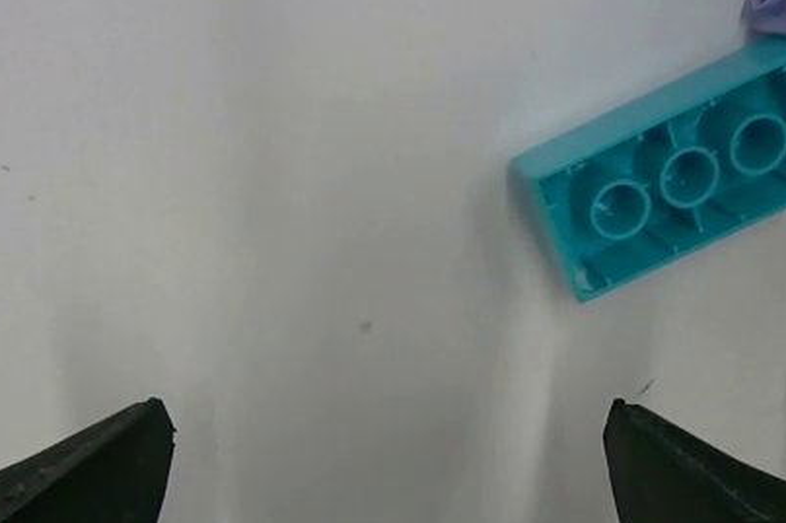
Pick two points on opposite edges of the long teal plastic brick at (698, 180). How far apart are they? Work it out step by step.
Actual span: about 3.4 cm
Edge pixels: (656, 91), (724, 235)
Span in the image = sqrt((724 - 656)^2 + (235 - 91)^2) = 159 px
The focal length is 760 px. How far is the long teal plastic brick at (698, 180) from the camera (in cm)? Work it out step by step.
Distance = focal length * actual span / span in the image = 760 * 3.4 / 159 = 16.3 cm
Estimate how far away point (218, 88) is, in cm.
15.9
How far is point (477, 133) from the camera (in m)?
0.170
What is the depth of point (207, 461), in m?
0.196
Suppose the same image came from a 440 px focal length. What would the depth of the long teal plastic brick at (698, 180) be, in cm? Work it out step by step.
Distance = focal length * actual span / span in the image = 440 * 3.4 / 159 = 9.4 cm
